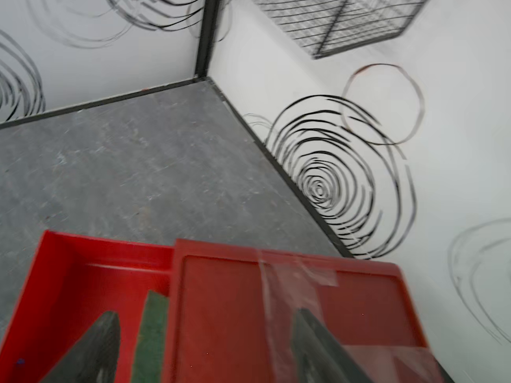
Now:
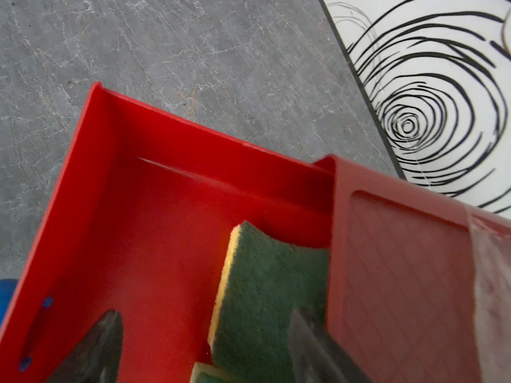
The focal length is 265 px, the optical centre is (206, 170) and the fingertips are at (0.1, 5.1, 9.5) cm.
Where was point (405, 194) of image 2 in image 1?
[216, 250]
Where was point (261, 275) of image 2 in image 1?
[160, 322]
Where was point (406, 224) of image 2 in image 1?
[220, 269]
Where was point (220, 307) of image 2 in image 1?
[135, 350]
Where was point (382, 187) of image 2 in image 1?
[202, 250]
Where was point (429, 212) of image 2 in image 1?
[232, 258]
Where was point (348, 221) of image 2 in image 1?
[180, 275]
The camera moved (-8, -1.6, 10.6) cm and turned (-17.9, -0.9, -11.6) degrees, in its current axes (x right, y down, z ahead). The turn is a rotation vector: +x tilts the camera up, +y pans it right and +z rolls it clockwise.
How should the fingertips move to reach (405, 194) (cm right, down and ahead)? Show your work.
Same point in image 1: (216, 250)
Lens distortion: small
With the camera's turn undone = (216, 250) rotated by (17.9, 0.9, 11.6) degrees = (212, 166)
Parallax in x = 212 − 405 = -193 px
Pixels from centre = 212 − 206 = 6 px
Depth = (focal length × move right − pixels from centre × move ahead) / parallax = (265 × (-8) − 6 × 10.6) / (-193) = (-2120 − 63.6) / (-193) = -2183.6 / (-193) = 11.3 cm
Right of the camera = (x − centre x) × depth / focal length = (405 − 206) × 11.3 / 265 = 8.5 cm
Down from the camera = (y − centre y) × depth / focal length = (194 − 170) × 11.3 / 265 = 1.0 cm
From the fingertips = (right, down, depth) − fingertips = (8.5, 1.0, 11.3) − (0.1, 5.1, 9.5) = (8.4, -4.1, 1.8) cm
Would closing now pinch that exact spot? no
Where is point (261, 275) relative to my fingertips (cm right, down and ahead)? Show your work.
Same point in image 1: (160, 322)
Lens distortion: small
With the camera's turn undone = (160, 322) rotated by (17.9, 0.9, 11.6) degrees = (151, 216)
Parallax in x = 151 − 261 = -110 px
Pixels from centre = 151 − 206 = -55 px
Depth = (focal length × move right − pixels from centre × move ahead) / parallax = (265 × (-8) − (-55) × 10.6) / (-110) = (-2120 − (-583)) / (-110) = -1537 / (-110) = 14.0 cm
Right of the camera ≈ 2.9 cm
Down from the camera ≈ 5.2 cm
From the fingertips = (right, down, depth) − fingertips = (2.9, 5.2, 14.0) − (0.1, 5.1, 9.5) = (2.8, 0.1, 4.5) cm
Would closing now pinch that exact spot? no
